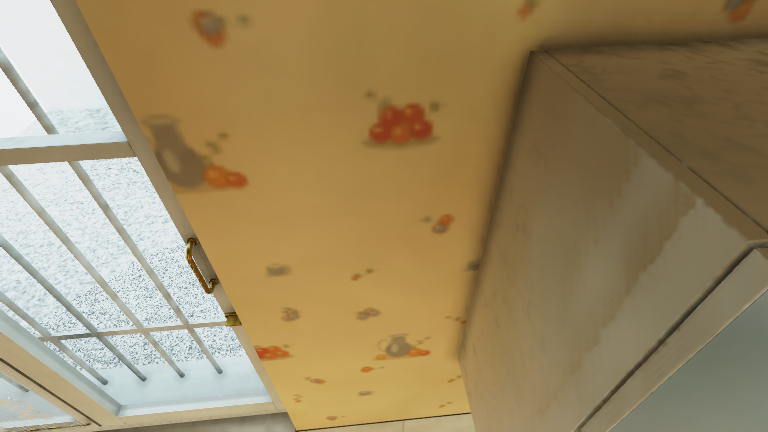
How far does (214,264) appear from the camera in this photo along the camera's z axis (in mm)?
602

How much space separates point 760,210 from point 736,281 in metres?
0.04

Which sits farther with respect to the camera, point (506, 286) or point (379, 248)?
point (379, 248)

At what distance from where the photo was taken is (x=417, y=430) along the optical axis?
120.7 cm

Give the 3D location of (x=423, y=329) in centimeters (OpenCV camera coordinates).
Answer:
(8.5, 24.6, 79.5)

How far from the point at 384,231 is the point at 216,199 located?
250mm

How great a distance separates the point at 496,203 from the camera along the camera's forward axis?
0.55 metres

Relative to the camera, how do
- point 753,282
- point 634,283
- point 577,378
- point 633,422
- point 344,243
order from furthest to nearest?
point 344,243 → point 577,378 → point 633,422 → point 634,283 → point 753,282

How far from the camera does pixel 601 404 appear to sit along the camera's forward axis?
33.6 centimetres

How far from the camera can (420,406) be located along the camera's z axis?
1.08 m

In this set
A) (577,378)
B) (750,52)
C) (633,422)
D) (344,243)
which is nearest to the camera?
(633,422)

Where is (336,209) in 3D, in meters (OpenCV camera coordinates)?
(-0.071, -0.010, 0.546)

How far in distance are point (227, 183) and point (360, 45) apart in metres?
0.26

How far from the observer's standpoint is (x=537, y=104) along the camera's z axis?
40.6 cm

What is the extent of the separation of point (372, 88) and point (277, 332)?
54.5 centimetres

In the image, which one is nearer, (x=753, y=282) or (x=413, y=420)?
(x=753, y=282)

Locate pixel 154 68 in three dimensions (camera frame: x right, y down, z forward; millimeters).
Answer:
(-245, -157, 392)

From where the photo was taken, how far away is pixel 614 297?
301mm

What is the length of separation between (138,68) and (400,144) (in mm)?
303

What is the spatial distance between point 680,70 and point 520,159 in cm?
17.2

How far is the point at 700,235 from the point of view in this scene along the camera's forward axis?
0.721 ft

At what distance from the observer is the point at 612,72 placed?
362 millimetres

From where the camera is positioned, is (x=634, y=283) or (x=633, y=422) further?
(x=633, y=422)
